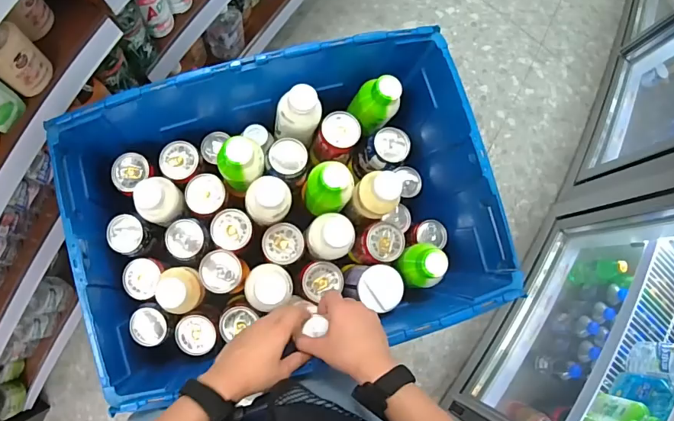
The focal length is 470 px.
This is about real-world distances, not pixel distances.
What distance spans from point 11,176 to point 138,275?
0.253 meters

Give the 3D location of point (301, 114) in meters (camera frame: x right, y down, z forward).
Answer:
(-0.048, -0.135, 0.647)

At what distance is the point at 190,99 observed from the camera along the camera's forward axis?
28.02 inches

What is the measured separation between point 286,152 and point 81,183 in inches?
11.89

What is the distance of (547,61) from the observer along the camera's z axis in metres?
1.538

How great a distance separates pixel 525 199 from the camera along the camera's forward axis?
56.87 inches

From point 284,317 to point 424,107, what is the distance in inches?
17.36

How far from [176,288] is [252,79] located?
347mm

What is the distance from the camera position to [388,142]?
2.241ft

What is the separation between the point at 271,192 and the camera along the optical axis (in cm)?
61.6

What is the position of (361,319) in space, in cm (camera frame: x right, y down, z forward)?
(2.8, 12.0, 51.0)

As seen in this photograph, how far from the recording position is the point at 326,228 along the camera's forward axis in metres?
0.626

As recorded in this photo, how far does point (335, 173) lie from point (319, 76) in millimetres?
196

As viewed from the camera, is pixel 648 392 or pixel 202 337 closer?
pixel 202 337

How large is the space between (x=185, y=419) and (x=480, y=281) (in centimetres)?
47.5

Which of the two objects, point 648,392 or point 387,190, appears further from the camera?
point 648,392

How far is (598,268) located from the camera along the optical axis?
110.6 cm

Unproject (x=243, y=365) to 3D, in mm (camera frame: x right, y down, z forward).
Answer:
(-93, 157, 452)

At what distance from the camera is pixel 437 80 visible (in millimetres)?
698

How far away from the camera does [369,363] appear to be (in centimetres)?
46.8
